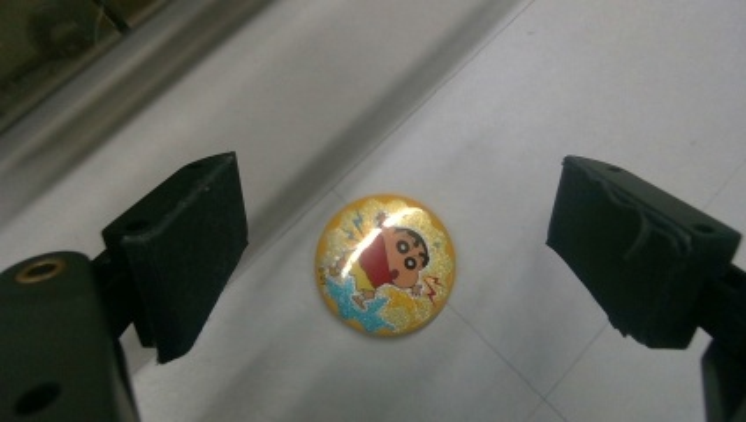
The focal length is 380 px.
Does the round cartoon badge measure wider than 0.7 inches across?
yes

